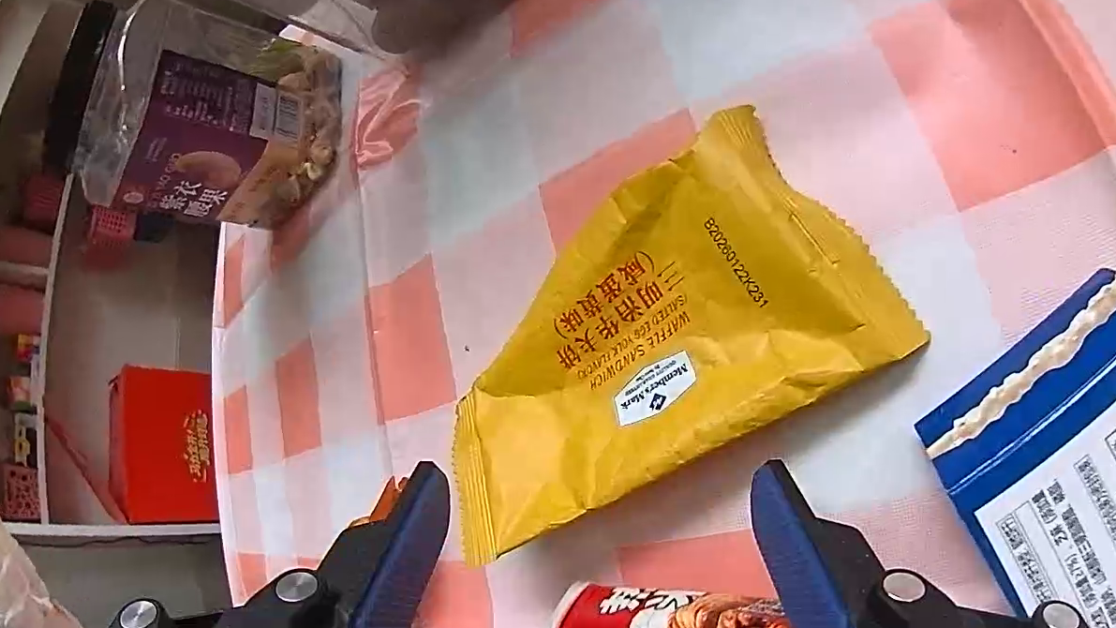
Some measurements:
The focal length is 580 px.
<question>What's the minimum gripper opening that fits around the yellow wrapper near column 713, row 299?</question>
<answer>~67 mm.</answer>
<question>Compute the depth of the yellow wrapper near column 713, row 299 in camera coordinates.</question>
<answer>~137 mm.</answer>
